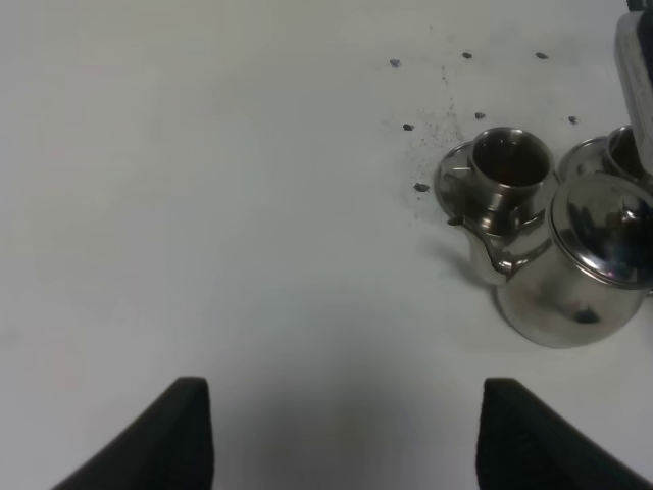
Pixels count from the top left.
<question>how far left-right is the cup seen at (x=507, y=164) relative to the hand</question>
<answer>0.125 m to the right</answer>
